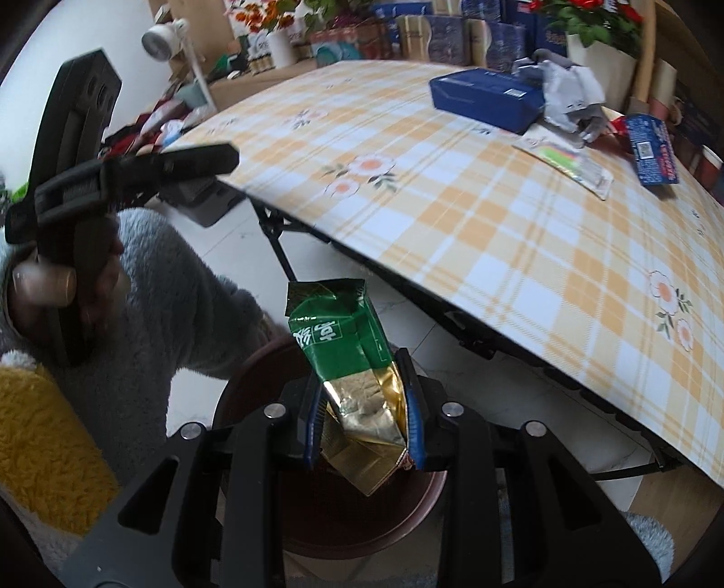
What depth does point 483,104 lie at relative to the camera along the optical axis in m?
0.236

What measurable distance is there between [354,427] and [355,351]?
2.7 cm

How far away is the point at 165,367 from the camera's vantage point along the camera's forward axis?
9.31 inches

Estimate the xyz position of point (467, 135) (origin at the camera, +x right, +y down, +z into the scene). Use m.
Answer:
(0.107, -0.157, 0.237)

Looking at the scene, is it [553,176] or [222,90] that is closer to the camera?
[553,176]

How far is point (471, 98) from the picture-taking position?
240 millimetres

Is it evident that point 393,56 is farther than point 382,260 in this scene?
Yes

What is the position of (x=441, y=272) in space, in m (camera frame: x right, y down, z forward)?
(0.043, -0.010, 0.149)

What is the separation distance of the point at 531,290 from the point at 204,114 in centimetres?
147.7

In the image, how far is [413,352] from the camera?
2.070ft

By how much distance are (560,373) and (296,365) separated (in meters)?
0.303

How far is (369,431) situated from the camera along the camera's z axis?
0.287ft

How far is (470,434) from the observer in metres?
0.066

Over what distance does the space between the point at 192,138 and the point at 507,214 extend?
514mm

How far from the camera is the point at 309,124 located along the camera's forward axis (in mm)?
297

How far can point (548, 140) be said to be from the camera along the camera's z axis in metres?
0.218

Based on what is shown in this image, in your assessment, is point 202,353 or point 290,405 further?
point 202,353

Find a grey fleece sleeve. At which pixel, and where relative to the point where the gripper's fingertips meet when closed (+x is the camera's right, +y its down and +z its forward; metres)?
[182, 316], offset (-0.209, -0.006, 0.143)
